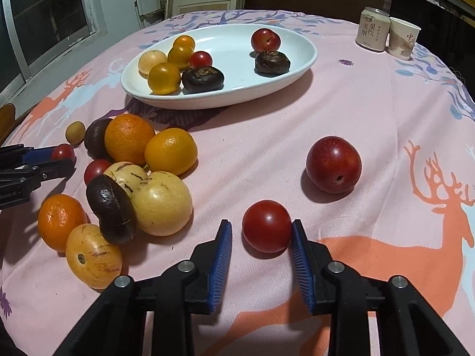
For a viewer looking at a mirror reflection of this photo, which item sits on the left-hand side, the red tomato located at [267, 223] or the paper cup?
the paper cup

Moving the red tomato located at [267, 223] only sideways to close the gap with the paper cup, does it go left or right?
right

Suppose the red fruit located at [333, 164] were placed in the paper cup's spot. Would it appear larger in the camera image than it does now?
no

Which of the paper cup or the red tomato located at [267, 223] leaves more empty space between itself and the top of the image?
the red tomato

